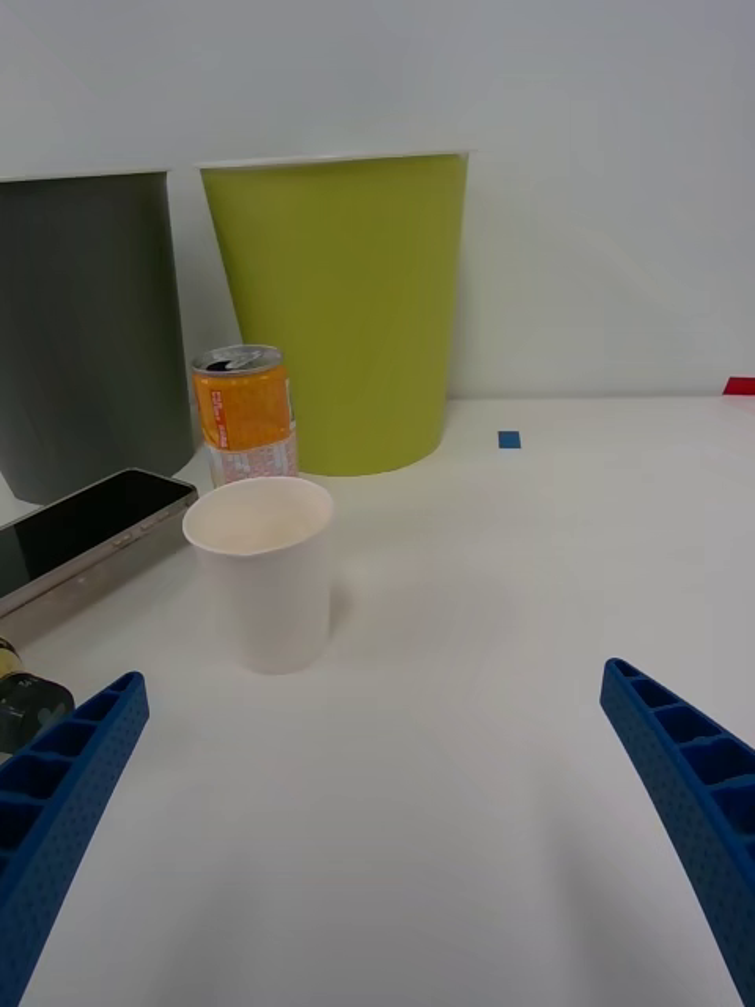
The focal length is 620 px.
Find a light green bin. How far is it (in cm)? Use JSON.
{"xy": [348, 307], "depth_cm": 42.4}
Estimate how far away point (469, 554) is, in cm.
39.7
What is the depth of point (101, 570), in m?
0.404
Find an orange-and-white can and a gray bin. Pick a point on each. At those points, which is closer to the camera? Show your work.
Orange-and-white can: pixel (246, 417), depth ≈ 33.5 cm
Gray bin: pixel (82, 323), depth ≈ 41.5 cm
Compare the depths: 33.5 < 41.5
Closer to the camera: orange-and-white can
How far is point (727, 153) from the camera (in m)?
0.505
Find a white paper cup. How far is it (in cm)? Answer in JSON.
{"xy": [268, 570], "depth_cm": 27.0}
